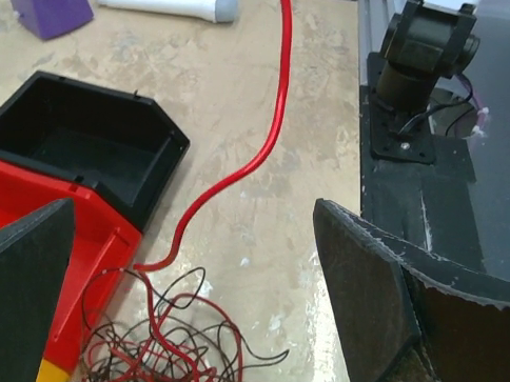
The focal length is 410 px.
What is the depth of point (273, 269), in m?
0.38
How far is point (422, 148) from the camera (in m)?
0.47
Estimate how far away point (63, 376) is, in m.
0.29
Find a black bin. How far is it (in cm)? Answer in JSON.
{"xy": [104, 139], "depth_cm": 48.3}
